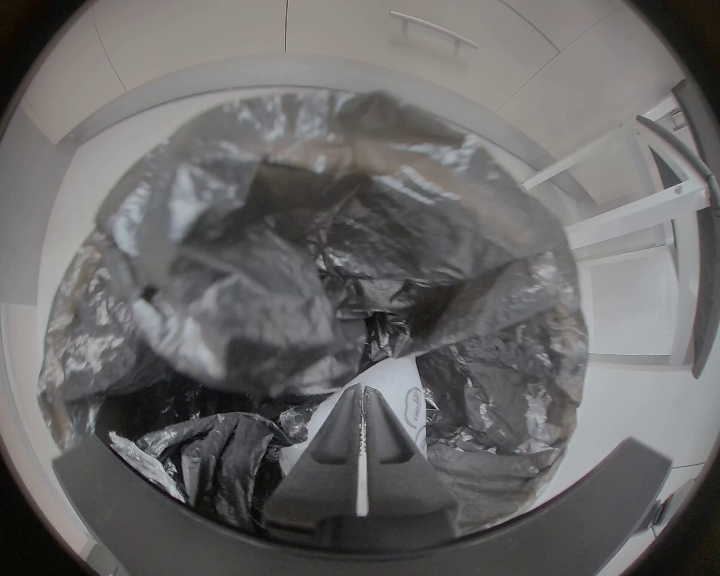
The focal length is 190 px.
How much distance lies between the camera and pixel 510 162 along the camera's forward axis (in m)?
0.447

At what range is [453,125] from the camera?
1.314ft
